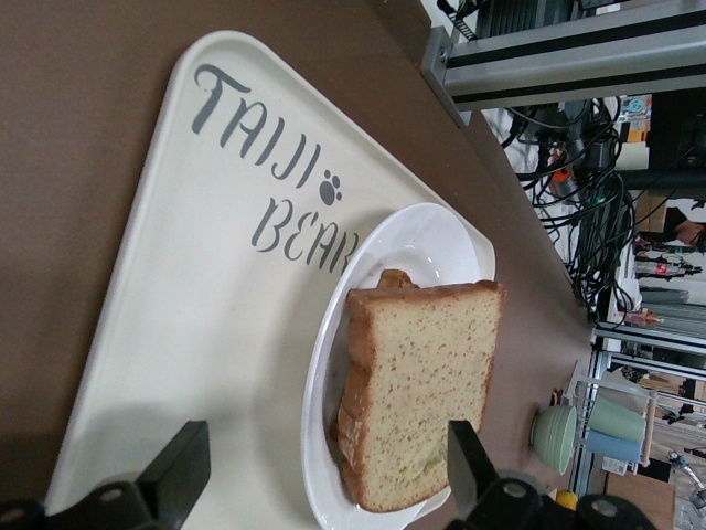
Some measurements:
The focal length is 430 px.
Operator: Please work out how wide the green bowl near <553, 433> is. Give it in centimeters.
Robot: About 7.8 cm.
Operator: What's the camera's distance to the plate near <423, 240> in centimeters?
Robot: About 30.0 cm.
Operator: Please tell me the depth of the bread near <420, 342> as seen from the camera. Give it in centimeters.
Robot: About 24.1 cm.
